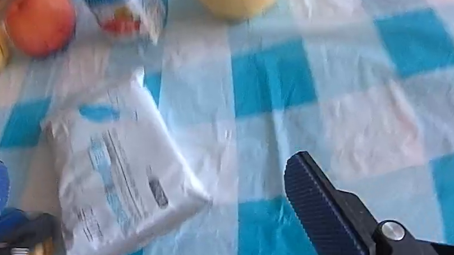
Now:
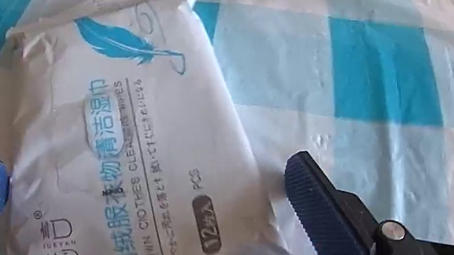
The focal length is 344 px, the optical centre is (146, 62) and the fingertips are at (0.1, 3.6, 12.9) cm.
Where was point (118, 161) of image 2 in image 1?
[110, 172]
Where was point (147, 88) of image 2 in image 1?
[119, 132]
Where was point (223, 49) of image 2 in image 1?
[165, 98]
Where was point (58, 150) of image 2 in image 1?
[79, 175]
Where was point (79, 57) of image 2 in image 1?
[82, 126]
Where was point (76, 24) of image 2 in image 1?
[78, 109]
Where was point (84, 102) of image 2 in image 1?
[88, 148]
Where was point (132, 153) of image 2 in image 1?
[116, 166]
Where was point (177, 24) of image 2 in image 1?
[131, 94]
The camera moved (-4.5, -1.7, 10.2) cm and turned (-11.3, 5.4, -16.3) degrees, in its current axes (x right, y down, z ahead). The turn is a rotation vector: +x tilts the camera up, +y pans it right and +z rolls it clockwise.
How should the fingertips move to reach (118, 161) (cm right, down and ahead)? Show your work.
Same point in image 1: (110, 172)
Lens distortion: small
With the camera's turn undone = (110, 172) rotated by (11.3, -5.4, 16.3) degrees = (60, 84)
Shift in y = 84 - 161 = -77 px
Pixels from centre = 84 - 62 = 22 px
Depth = (focal length × move down - pixels from centre × move ahead) / shift = (344 × (-1.7) - 22 × 10.2) / (-77) = (-584.8 - 224.4) / (-77) = -809.2 / (-77) = 10.5 cm
Right of the camera = (x - centre x) × depth / focal length = (118 - 146) × 10.5 / 344 = -0.9 cm
Down from the camera = (y - centre y) × depth / focal length = (161 - 62) × 10.5 / 344 = 3.0 cm
From the fingertips = (right, down, depth) - fingertips = (-0.9, 3.0, 10.5) - (0.1, 3.6, 12.9) = (-1.0, -0.6, -2.4) cm
Between the fingers? maybe
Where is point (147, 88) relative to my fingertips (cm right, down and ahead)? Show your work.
Same point in image 1: (119, 132)
Lens distortion: small
With the camera's turn undone = (119, 132) rotated by (11.3, -5.4, 16.3) degrees = (78, 50)
Shift in x = 78 - 147 = -69 px
Pixels from centre = 78 - 146 = -68 px
Depth = (focal length × move right - pixels from centre × move ahead) / shift = (344 × (-4.5) - (-68) × 10.2) / (-69) = (-1548 - (-693.6)) / (-69) = -854.4 / (-69) = 12.4 cm
Right of the camera = (x - centre x) × depth / focal length = (147 - 146) × 12.4 / 344 = 0.0 cm
Down from the camera = (y - centre y) × depth / focal length = (88 - 62) × 12.4 / 344 = 0.9 cm
From the fingertips = (right, down, depth) - fingertips = (0.0, 0.9, 12.4) - (0.1, 3.6, 12.9) = (-0.1, -2.7, -0.5) cm
Between the fingers? no
